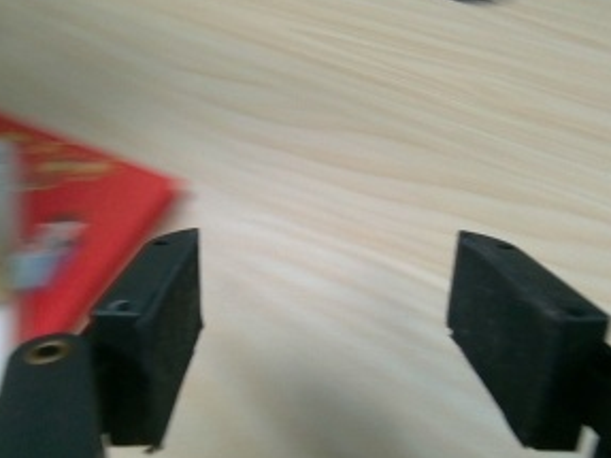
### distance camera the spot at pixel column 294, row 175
0.182 meters.

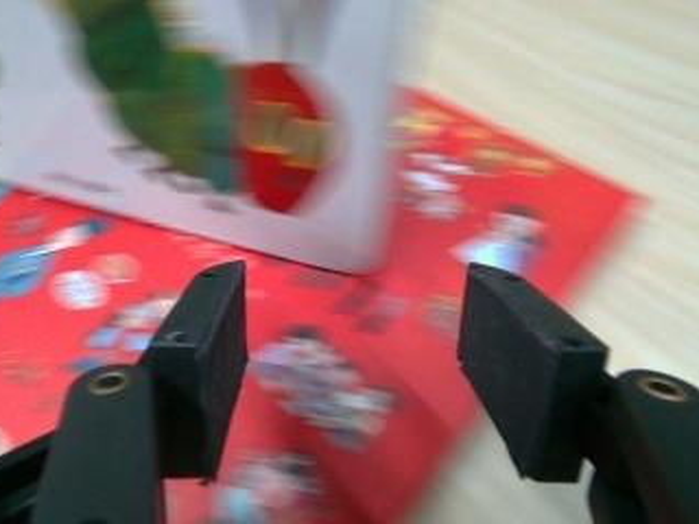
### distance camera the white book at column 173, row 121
0.124 meters.

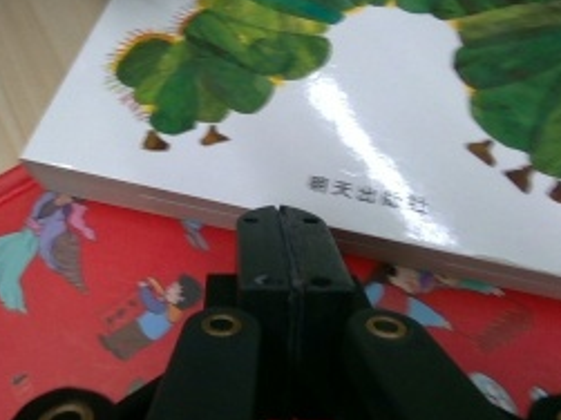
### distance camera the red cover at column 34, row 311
0.110 meters.

